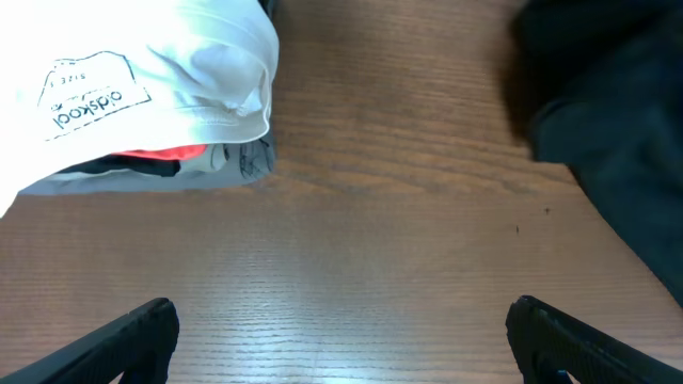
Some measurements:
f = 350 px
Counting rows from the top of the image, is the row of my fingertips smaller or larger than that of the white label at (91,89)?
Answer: The row number is larger for the fingertips.
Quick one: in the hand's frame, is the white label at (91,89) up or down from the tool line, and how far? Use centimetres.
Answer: The gripper's vertical error to the white label at (91,89), expressed in its own frame, is 4.2 centimetres up.
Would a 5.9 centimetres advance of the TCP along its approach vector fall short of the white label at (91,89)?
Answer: Yes.
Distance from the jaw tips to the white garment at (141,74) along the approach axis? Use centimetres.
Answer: 12.0 centimetres.
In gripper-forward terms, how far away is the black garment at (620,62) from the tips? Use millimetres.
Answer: I'd say 217 millimetres.
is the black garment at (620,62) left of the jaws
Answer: No.
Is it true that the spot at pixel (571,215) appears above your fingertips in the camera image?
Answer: Yes.
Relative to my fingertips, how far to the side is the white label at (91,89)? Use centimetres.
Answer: Roughly 13.0 centimetres left for the white label at (91,89).
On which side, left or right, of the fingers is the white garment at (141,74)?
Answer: Looks like left.
